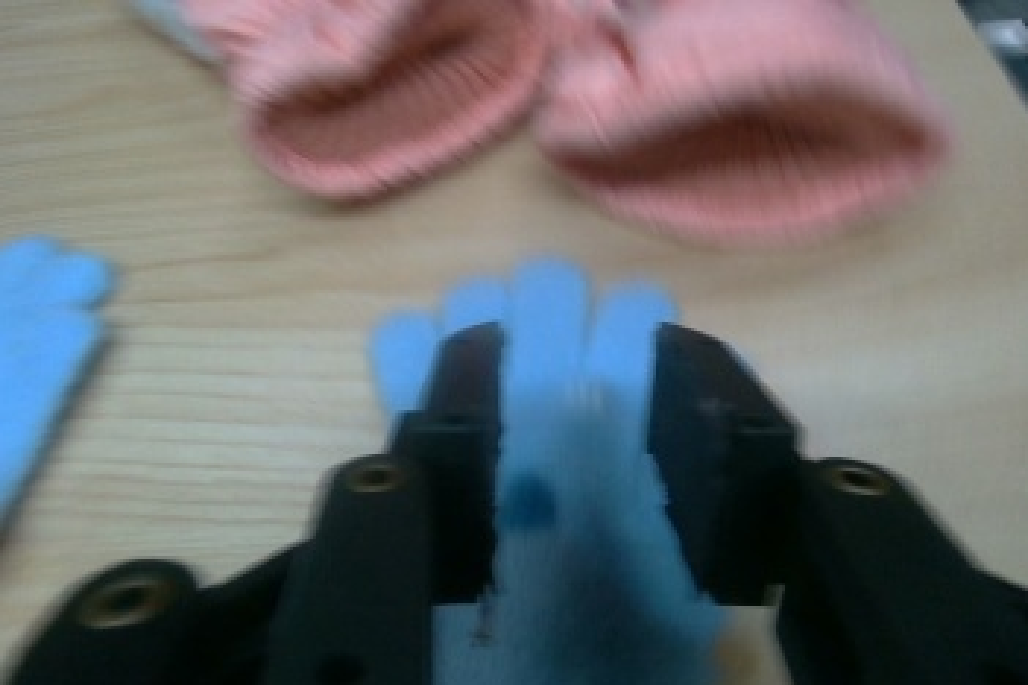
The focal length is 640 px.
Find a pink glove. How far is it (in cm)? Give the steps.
Location: (742, 121)
Opposite edges: (537, 122), (944, 122)
Apparent size = 944 - 537 = 407 px
Physical size ≈ 9.6 cm
Depth = focal length × physical size / apparent size = 640 × 9.6 / 407 = 15.1 cm
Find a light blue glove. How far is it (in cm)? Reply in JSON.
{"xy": [598, 624], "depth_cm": 9.4}
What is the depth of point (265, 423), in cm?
15.9
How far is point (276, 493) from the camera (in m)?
0.147
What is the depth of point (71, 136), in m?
0.240
